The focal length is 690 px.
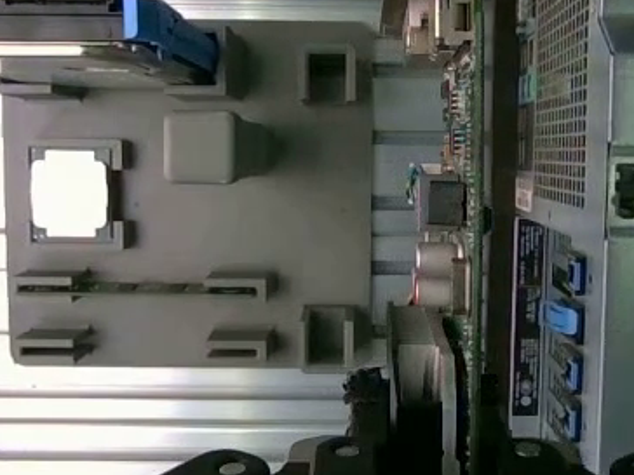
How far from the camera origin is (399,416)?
126 mm

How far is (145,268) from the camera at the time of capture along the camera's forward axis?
425mm

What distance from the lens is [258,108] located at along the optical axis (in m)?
0.408

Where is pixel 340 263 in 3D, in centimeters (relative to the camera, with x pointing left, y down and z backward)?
(-1.5, 1.5, -41.6)

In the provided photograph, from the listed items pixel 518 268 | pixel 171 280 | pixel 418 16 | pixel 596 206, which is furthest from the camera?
pixel 171 280

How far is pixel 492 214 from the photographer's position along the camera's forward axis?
0.394 m

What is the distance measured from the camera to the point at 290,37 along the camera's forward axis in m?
0.401

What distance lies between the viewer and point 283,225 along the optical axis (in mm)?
416

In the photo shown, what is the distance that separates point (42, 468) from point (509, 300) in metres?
0.309

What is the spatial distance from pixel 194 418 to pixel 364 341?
0.117 m

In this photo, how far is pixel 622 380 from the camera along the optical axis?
24.7 cm

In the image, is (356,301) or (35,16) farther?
(356,301)

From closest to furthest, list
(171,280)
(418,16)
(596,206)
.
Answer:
(418,16)
(596,206)
(171,280)

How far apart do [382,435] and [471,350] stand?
2.3 centimetres

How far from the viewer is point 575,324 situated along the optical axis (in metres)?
0.273

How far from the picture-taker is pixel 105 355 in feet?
1.419

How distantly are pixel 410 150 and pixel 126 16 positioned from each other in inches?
8.04

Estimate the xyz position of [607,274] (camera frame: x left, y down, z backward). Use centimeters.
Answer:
(-10.6, 1.4, -24.3)

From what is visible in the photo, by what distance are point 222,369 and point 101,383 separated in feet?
0.247

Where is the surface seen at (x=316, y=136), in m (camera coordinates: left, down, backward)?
(0.000, -0.060, -0.407)

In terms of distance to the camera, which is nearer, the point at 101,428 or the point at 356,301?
the point at 356,301

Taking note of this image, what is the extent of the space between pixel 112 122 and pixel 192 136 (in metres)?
0.162
